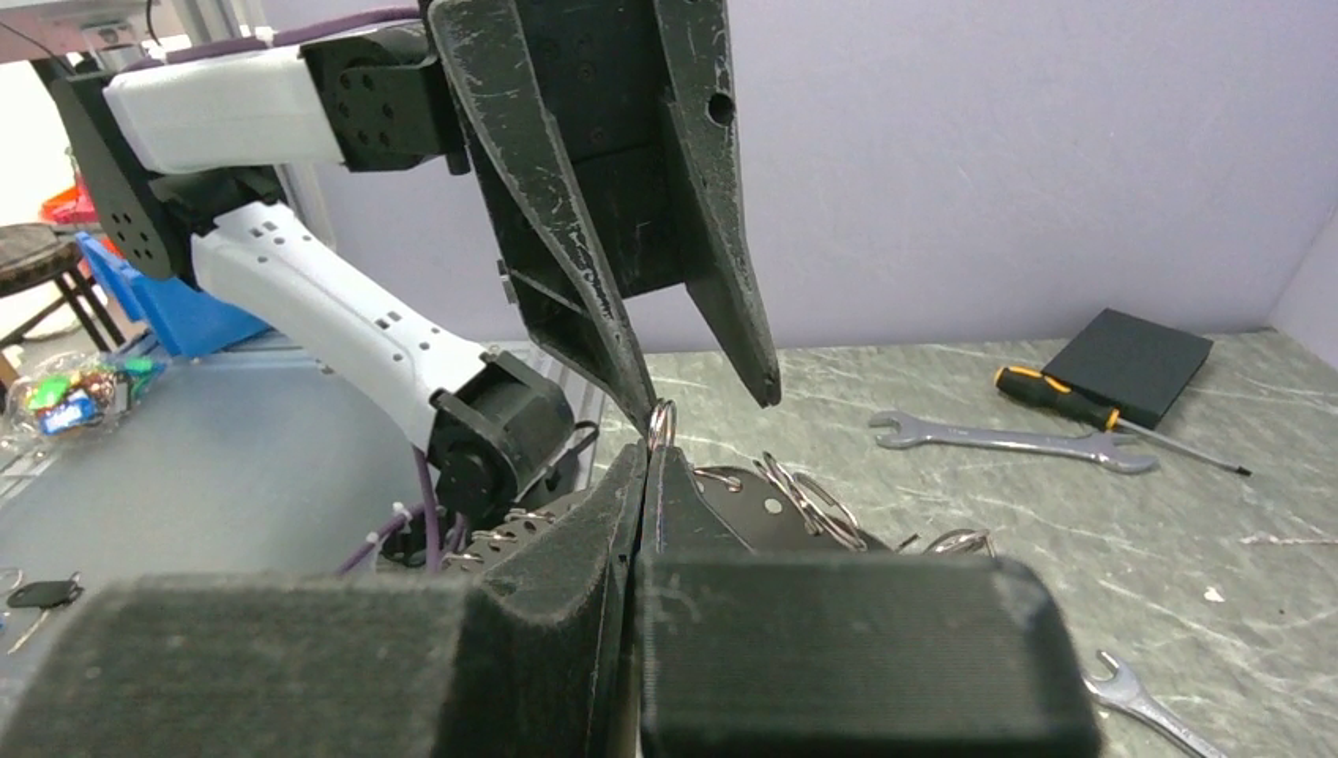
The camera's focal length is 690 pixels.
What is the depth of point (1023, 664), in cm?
3.0
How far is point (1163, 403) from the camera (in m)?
0.580
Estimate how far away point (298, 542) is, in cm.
52.6
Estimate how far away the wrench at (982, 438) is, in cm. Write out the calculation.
Physical size ≈ 22.7 cm
Edge pixels: (871, 427), (1153, 456)
Size in the image = √((1153 - 871)² + (456 - 427)²) = 283 px
Depth = focal length × physical size / size in the image = 690 × 22.7 / 283 = 55.3 cm
